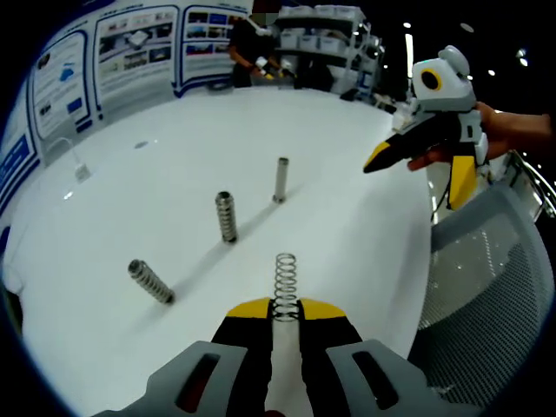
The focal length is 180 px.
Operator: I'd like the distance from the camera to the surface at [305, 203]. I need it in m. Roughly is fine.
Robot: Looks like 0.23 m.
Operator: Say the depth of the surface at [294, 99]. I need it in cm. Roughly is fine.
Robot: Maybe 80 cm.
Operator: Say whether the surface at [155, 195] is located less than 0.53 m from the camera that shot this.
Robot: Yes
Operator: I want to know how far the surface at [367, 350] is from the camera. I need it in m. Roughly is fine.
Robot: The surface at [367, 350] sits about 0.05 m away.
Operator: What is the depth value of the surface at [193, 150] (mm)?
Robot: Maybe 314 mm.
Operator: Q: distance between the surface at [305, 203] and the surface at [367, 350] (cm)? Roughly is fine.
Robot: Close to 20 cm.
